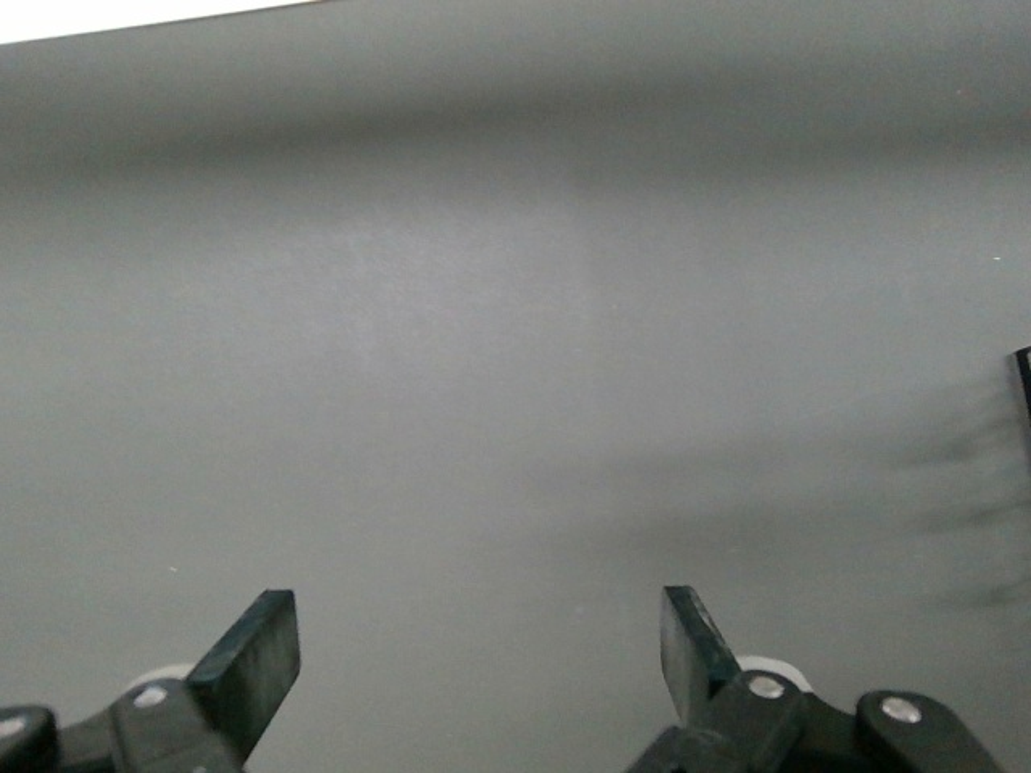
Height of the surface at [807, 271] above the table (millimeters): 0
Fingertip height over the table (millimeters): 429
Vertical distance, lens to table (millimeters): 586
